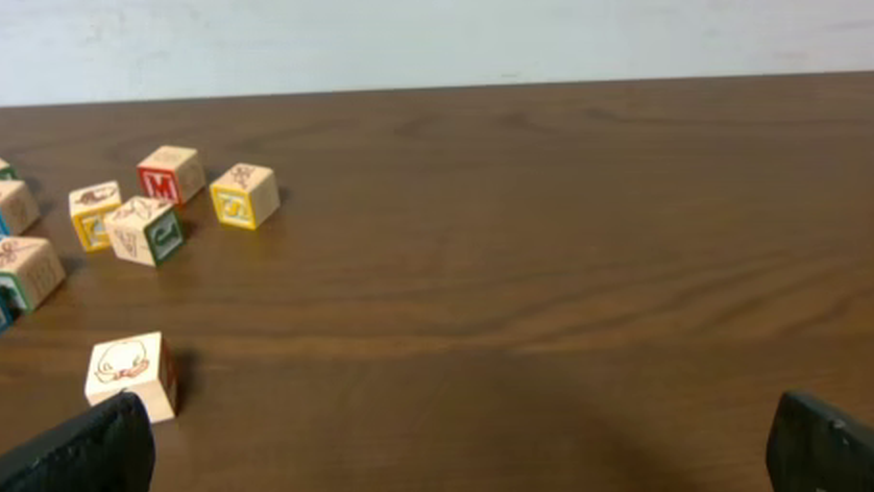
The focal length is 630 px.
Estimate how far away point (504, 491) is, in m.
0.26
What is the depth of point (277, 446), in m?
0.28
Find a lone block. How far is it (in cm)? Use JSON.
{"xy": [131, 371], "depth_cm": 27.3}
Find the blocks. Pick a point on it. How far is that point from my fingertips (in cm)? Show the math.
Where the fingertips would meet: at (448, 449), depth ≈ 9.5 cm
Blocks: at (145, 231), depth ≈ 36.6 cm
Ahead = object depth − fingertip depth = 36.6 − 9.5 = 27.1 cm
Right of the fingertips ≈ -18.0 cm
Down from the fingertips ≈ -2.8 cm
Distance = √(ahead² + right² + down²) = √(27.1² + (-18.0)² + (-2.8)²) = 32.7 cm
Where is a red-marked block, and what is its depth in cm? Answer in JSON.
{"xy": [171, 175], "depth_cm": 42.2}
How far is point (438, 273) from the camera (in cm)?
37.0
